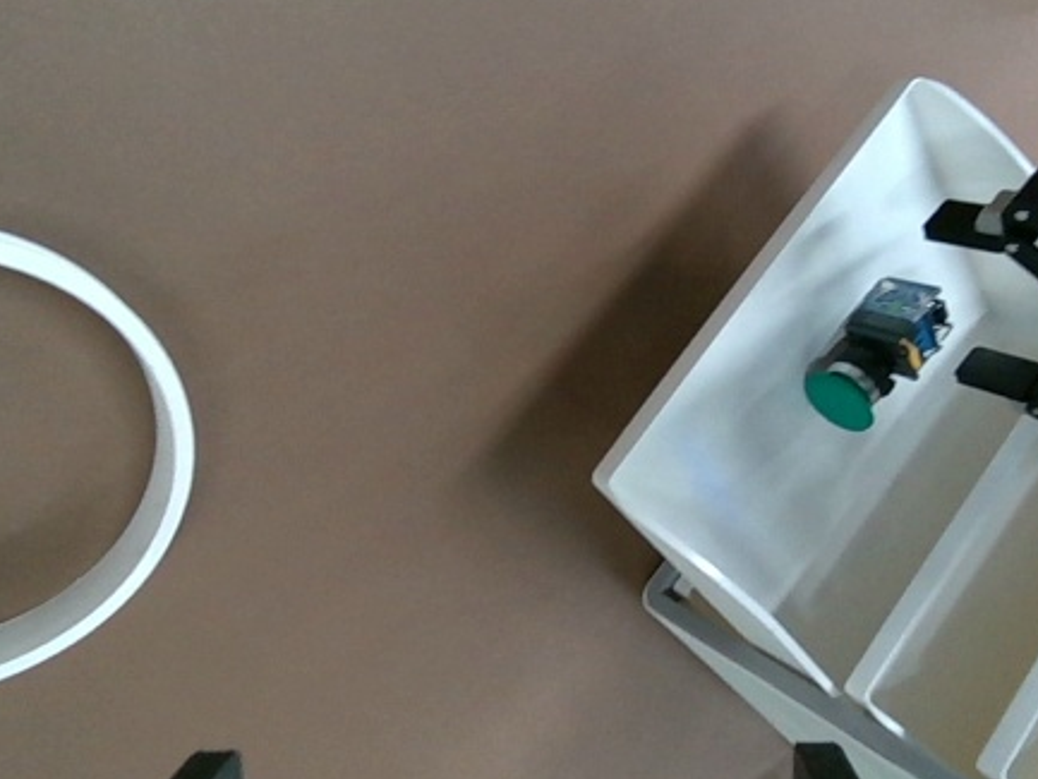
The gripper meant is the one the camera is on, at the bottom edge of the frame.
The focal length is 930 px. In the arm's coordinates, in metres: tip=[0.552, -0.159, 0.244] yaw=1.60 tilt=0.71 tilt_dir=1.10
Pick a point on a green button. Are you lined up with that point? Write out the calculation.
Green button: pixel (840, 399)
Going straight down, the gripper lands at: (168, 392)
Error right in the image ≈ 0.276 m
Error up in the image ≈ -0.046 m
Image right, in the arm's axes = (cos(yaw), sin(yaw)) = (cos(1.60), sin(1.60)) = (-0.029, 1.000)
Image up, in the arm's axes = (-sin(yaw), cos(yaw)) = (-1.000, -0.029)
Move = error right · image right + error up · image up = 0.276 · (-0.029, 1.000) + (-0.046) · (-1.000, -0.029) = (0.038, 0.277) m
Goal = tip + move = (0.552, -0.159) + (0.038, 0.277) = (0.590, 0.118) m
Length of the move = √(0.038² + 0.277²) = 0.280 m
Lined up (within 0.02 m)? 0.280 ≥ 0.02, so no
